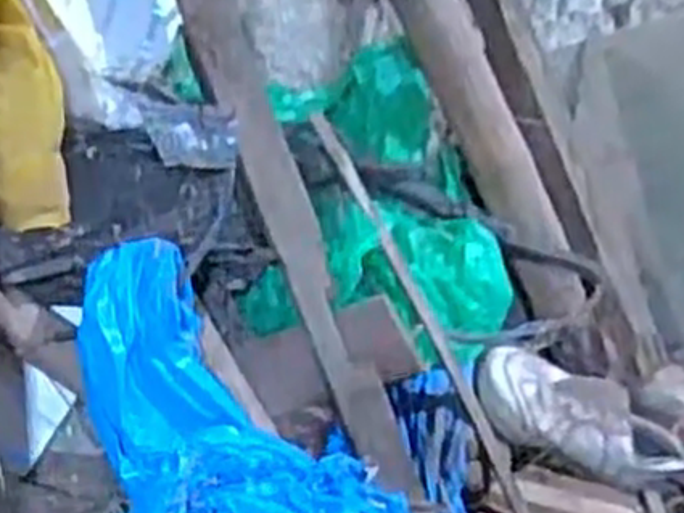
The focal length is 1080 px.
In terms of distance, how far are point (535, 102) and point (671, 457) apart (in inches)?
15.88

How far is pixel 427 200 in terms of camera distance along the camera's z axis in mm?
1244

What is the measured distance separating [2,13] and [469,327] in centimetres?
57.4

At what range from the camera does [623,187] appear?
136.6 cm

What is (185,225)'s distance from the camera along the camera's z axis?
3.551 ft

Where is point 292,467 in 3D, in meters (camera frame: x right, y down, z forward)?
(-0.047, 0.196, 1.013)

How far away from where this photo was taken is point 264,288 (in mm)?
1159

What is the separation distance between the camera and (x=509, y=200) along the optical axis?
1.259 m

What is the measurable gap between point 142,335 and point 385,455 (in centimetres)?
28.6

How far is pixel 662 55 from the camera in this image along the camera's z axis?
1343mm

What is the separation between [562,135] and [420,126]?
0.149 meters

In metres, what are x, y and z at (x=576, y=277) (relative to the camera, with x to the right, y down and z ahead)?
(0.254, 0.026, 1.318)

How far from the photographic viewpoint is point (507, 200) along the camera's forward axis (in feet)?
4.133

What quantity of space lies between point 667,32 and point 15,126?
0.743 m

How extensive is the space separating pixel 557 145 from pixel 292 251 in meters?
0.337

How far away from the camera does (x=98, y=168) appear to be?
1083 millimetres

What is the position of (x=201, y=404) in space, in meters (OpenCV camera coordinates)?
(-0.129, 0.138, 1.003)

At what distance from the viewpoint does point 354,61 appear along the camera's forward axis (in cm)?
128.9
